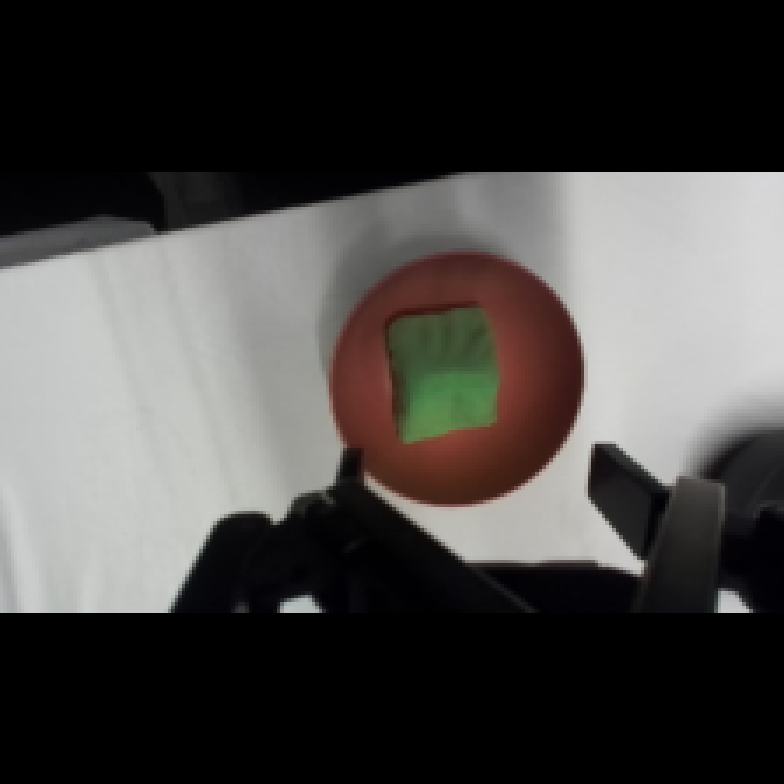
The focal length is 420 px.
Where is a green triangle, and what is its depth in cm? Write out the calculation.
Position in the image: (442, 372)
Edges: (436, 314), (452, 429)
Size in the image = sqrt((452 - 436)^2 + (429 - 314)^2) = 116 px
True size ≈ 8.6 cm
Distance from the camera = focal length * true size / size in the image = 420 * 8.6 / 116 = 31.1 cm
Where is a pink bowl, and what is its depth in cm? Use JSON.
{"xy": [533, 334], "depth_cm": 31.2}
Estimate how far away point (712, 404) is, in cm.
37.2
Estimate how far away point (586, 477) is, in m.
0.377
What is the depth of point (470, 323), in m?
0.310
